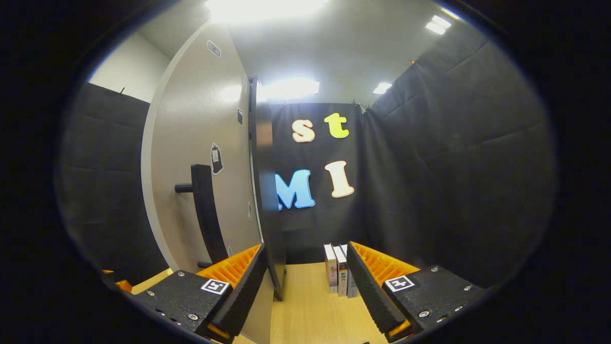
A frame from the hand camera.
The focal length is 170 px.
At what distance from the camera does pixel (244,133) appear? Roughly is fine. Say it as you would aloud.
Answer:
three hundred eighty-five millimetres
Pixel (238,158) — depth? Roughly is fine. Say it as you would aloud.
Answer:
three hundred twenty-seven millimetres
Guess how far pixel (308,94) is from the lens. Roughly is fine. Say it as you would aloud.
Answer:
two thousand seven hundred ninety millimetres
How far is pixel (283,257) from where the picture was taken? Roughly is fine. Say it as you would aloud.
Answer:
six hundred five millimetres
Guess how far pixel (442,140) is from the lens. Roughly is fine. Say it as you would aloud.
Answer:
five hundred thirty-three millimetres
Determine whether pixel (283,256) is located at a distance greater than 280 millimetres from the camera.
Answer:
yep
